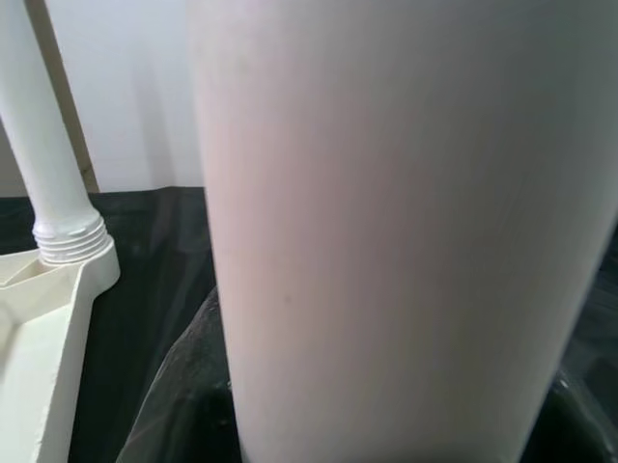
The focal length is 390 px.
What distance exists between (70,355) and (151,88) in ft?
1.002

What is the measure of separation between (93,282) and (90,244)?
0.117 ft

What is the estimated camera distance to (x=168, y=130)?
0.466 m

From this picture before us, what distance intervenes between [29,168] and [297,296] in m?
0.345

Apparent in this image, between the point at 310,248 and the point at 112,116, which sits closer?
the point at 310,248

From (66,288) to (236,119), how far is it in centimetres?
36.6

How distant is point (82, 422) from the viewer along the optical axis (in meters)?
0.254

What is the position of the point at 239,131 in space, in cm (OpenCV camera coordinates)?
(-0.9, -1.1, 4.8)

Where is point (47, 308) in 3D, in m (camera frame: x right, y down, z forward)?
(-0.227, 0.072, 0.337)

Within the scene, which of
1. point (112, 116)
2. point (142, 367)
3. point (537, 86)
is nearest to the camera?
point (537, 86)

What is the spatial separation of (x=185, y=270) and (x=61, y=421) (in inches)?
7.64

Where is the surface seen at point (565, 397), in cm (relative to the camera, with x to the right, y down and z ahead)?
(4.0, 2.7, 6.1)

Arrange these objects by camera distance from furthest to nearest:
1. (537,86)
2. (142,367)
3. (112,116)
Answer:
(112,116), (142,367), (537,86)

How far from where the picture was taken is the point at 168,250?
437 millimetres

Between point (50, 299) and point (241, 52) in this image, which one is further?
point (50, 299)

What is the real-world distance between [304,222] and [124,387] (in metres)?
0.295

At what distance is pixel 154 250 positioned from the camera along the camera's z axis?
0.437 metres

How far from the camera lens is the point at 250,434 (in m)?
0.060

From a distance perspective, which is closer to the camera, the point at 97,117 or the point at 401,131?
the point at 401,131

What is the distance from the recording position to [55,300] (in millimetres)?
340

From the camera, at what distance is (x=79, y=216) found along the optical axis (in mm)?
344

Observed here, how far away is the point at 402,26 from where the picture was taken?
0.127 ft

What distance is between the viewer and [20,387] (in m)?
0.261
